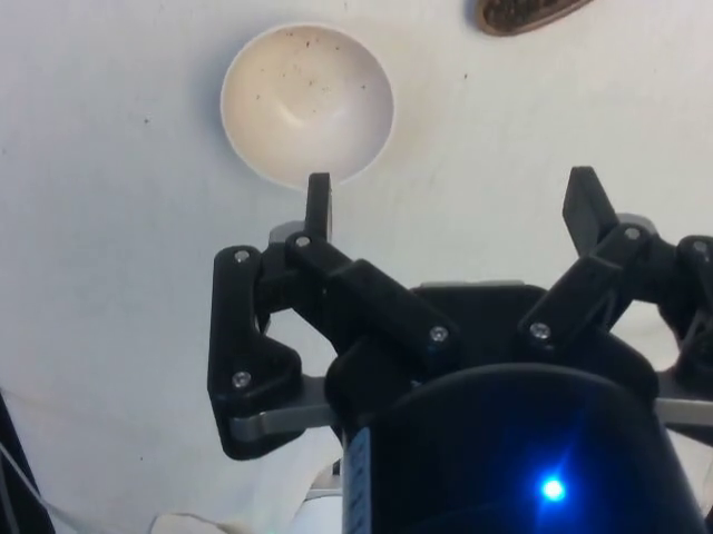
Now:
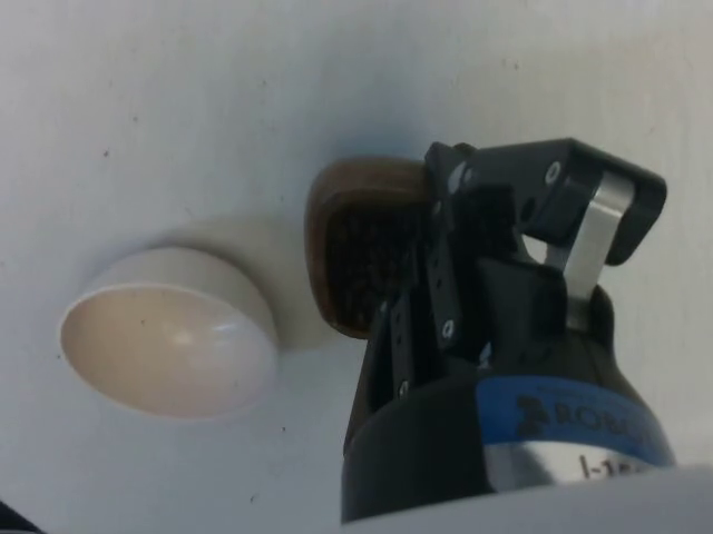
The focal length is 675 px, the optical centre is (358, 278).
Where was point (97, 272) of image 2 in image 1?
[239, 41]
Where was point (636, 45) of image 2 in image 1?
out of view
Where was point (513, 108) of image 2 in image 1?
out of view
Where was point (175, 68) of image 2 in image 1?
out of view
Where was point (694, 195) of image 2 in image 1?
[673, 104]
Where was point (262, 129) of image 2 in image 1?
out of view
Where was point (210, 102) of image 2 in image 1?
out of view
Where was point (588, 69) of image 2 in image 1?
out of view
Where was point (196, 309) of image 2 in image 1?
[304, 102]
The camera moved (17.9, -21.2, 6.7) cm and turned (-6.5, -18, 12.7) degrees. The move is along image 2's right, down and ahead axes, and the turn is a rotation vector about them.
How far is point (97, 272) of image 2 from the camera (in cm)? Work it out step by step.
Match in image 1: (239, 41)
Lens distortion: small
With the camera's turn undone = (239, 41) rotated by (6.5, 18, -12.7) degrees = (391, -34)
Parallax in y = -34 − 272 = -306 px
Pixels from centre = -34 − 278 = -312 px
Depth = (focal length × move down − pixels from centre × move ahead) / parallax = (675 × (-21.2) − (-312) × 6.7) / (-306) = (-14310 − (-2090.4)) / (-306) = -12219.6 / (-306) = 39.9 cm
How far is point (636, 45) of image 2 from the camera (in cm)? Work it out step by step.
Match in image 1: out of view, so can't triangulate
Estimated depth ≈ 29.0 cm
